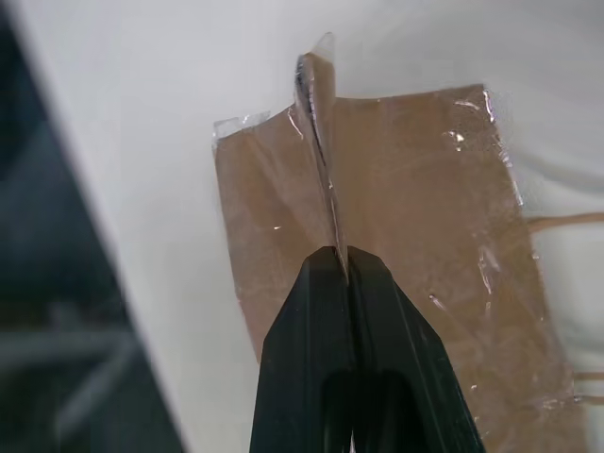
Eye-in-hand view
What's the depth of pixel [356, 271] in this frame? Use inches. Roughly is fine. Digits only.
3
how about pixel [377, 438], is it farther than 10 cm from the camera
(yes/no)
no
